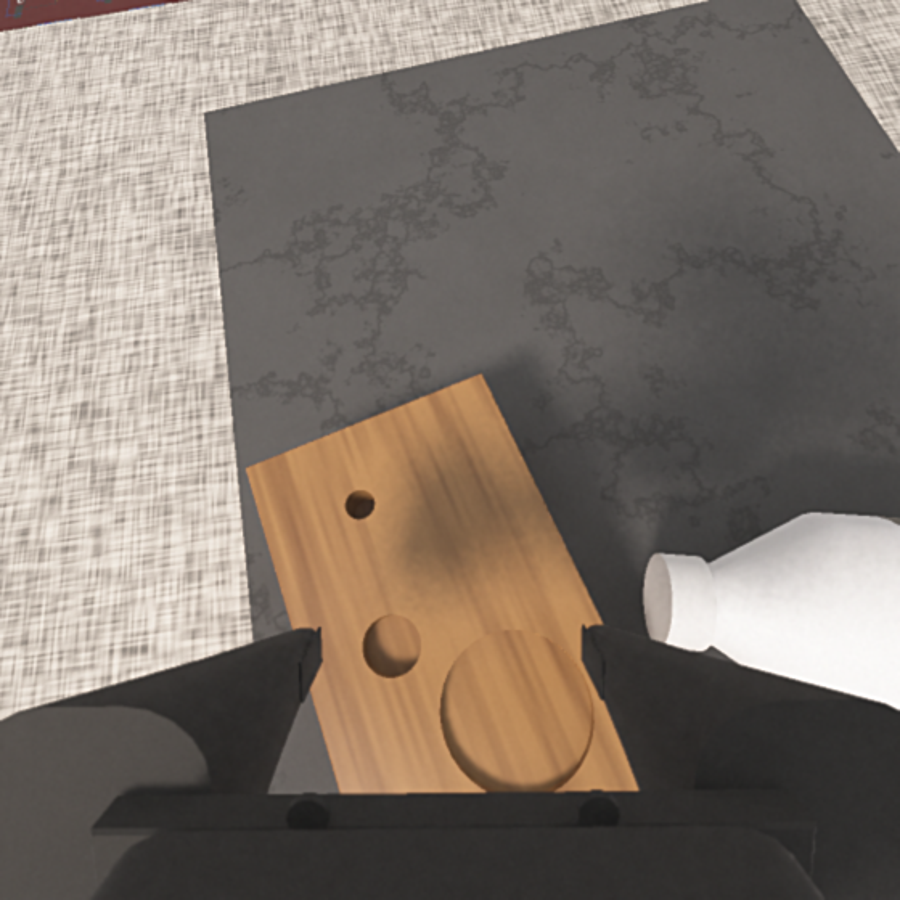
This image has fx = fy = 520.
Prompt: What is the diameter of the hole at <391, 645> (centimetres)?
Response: 1.8

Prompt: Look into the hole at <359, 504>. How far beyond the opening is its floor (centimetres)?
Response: 1.5

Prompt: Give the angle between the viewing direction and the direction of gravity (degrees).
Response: 19

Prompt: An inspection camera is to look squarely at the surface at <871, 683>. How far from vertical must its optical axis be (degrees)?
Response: 48

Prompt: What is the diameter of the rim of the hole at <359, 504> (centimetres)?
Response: 1.0

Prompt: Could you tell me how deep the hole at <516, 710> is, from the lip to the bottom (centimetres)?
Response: 0.4

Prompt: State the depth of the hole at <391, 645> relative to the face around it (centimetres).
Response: 0.7

